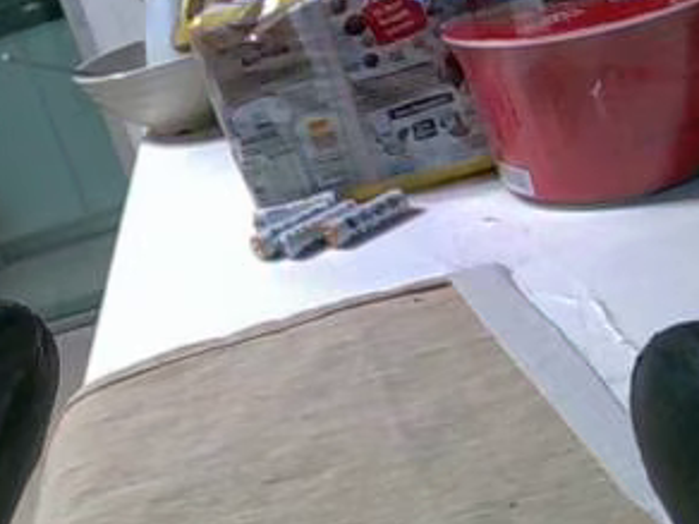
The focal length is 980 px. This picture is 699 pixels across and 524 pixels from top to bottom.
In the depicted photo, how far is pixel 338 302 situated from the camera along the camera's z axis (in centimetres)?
41.5

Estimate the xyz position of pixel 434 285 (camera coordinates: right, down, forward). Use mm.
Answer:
(36, 10, 409)

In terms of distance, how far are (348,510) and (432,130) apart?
10.28 inches

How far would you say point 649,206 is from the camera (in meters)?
0.430

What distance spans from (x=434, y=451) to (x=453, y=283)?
0.383 feet

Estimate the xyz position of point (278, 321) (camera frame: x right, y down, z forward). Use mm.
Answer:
(-30, 26, 413)

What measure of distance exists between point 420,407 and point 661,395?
23.0 centimetres

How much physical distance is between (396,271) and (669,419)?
1.103ft

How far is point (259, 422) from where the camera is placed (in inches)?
13.57

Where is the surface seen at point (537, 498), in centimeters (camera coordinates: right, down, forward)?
(5.2, 6.6, 27.2)

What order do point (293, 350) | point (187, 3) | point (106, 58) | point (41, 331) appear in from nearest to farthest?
point (41, 331)
point (293, 350)
point (187, 3)
point (106, 58)

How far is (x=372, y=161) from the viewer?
1.681 ft

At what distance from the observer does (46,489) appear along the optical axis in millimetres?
342

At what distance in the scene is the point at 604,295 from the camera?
1.212 feet

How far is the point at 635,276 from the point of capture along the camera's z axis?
37.6 centimetres

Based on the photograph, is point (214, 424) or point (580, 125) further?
point (580, 125)

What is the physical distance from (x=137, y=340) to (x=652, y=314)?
22.2 centimetres

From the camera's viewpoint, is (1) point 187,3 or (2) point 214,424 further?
(1) point 187,3

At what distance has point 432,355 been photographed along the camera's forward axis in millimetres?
358

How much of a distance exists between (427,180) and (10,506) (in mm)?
435

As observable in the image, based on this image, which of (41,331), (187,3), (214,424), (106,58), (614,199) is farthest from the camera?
(106,58)

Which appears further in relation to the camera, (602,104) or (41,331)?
(602,104)

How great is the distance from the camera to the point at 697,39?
0.406 metres
